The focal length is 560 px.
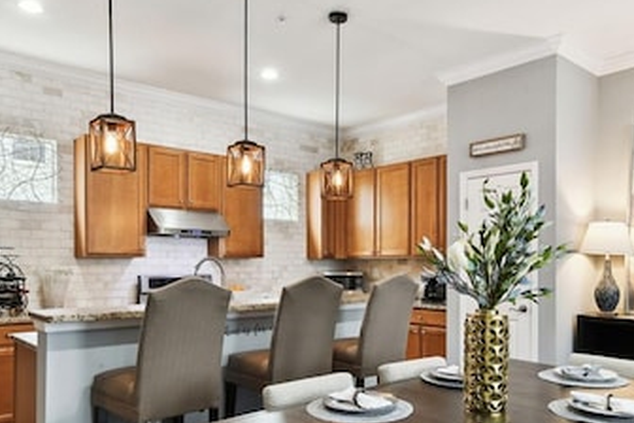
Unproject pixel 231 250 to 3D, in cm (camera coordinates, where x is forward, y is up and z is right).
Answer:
(559, -40, -84)

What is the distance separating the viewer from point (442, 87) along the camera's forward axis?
5.25 meters

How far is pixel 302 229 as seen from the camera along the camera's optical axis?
21.4 ft

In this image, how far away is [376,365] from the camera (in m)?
3.08

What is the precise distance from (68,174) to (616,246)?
14.6ft

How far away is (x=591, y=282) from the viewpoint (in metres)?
4.33

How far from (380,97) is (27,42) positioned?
3.03 metres

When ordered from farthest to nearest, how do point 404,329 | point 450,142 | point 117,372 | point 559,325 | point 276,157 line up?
point 276,157 → point 450,142 → point 559,325 → point 404,329 → point 117,372

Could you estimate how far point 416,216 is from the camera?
5516mm

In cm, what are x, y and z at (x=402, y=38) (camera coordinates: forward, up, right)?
(418, 126, 64)

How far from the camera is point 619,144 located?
438 centimetres

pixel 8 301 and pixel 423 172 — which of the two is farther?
pixel 423 172

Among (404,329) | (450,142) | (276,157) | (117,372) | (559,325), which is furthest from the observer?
(276,157)

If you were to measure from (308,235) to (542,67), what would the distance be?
3.20 meters

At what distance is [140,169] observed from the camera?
197 inches

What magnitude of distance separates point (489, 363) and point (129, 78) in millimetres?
4405

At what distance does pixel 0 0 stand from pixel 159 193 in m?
1.90

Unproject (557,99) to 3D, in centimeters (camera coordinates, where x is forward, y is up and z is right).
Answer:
(412, 82, 180)

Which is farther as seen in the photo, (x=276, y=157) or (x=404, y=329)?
(x=276, y=157)

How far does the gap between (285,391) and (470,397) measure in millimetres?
658

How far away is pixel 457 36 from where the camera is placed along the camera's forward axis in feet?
13.5

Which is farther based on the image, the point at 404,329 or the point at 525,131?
the point at 525,131

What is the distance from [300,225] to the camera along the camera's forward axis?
651 centimetres
